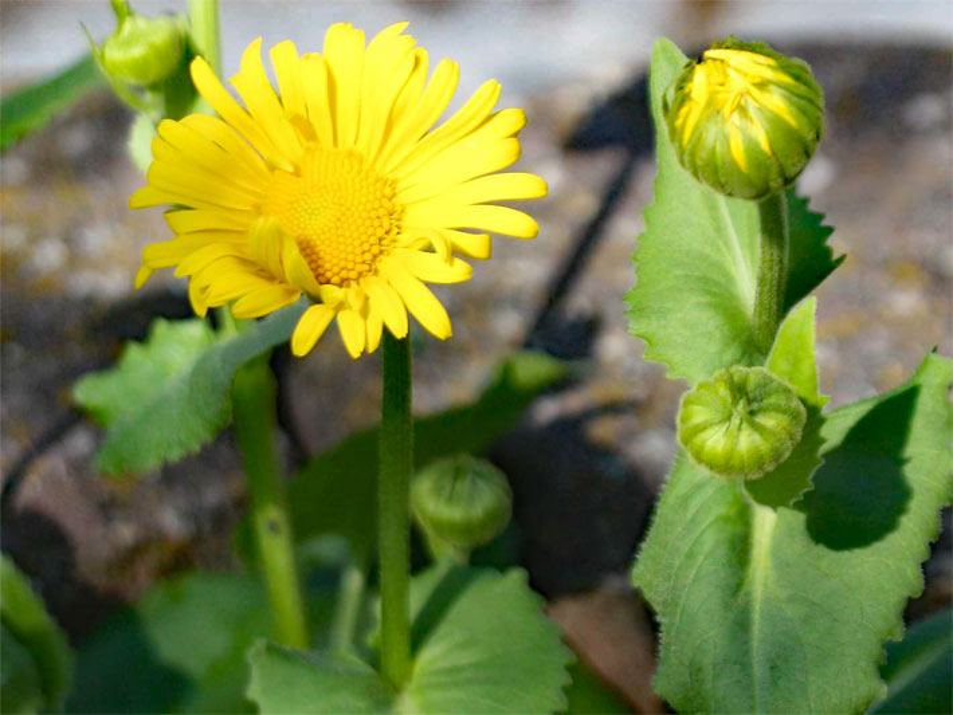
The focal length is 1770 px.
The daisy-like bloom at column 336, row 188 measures five centimetres across.
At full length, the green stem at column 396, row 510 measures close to four centimetres.
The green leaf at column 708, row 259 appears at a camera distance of twenty-two centimetres.
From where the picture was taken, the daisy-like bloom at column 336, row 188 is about twenty-one centimetres away.
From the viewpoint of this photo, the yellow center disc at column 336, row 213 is twenty centimetres away.
